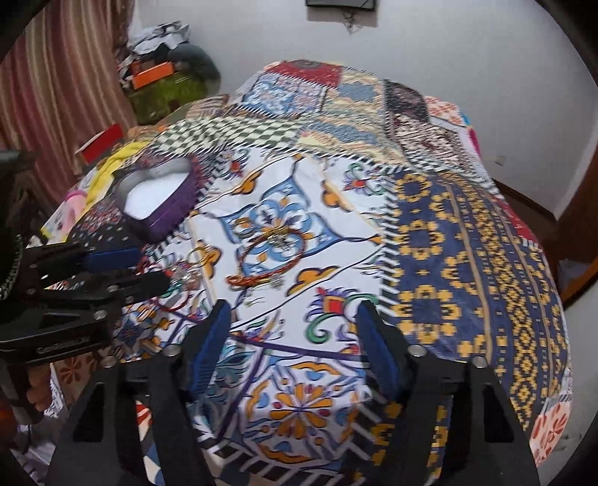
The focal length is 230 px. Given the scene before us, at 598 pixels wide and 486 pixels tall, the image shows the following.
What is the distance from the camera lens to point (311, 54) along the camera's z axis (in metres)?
1.063

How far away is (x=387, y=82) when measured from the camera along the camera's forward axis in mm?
566

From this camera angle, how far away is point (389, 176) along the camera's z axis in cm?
22.7

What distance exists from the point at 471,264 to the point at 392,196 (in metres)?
0.104

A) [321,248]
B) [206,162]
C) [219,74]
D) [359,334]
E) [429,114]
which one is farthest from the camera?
[219,74]

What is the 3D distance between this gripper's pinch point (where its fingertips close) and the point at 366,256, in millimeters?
75

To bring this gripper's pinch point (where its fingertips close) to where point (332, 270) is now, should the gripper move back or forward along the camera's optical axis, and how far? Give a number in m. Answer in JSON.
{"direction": "forward", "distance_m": 0.037}

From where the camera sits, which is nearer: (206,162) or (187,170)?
(187,170)

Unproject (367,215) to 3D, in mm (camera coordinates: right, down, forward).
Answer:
(69, -28, 199)

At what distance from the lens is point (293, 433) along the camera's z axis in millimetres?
80

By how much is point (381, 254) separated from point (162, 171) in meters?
0.250

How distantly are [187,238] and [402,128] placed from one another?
557 mm

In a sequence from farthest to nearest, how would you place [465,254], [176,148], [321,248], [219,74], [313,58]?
1. [219,74]
2. [313,58]
3. [176,148]
4. [321,248]
5. [465,254]

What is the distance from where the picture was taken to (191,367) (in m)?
0.066

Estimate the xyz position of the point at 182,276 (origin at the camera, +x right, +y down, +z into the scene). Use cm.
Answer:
(-9.1, 2.4, 17.8)

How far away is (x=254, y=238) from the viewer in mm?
203

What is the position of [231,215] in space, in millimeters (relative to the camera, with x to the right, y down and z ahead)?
(-59, -31, 220)

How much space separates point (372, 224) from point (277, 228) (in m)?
0.084

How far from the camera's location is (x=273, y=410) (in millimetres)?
95

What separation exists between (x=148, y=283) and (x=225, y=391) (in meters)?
0.085

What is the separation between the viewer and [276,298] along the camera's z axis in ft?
0.522

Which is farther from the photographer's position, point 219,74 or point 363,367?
point 219,74

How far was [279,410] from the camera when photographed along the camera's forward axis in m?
0.094

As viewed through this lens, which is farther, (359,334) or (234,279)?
(234,279)

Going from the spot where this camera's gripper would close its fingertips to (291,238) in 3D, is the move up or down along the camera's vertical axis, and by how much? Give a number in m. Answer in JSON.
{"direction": "up", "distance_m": 0.044}

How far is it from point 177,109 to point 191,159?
1046 mm

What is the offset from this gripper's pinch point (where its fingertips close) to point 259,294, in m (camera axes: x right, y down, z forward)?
(-0.024, -0.003, 0.035)
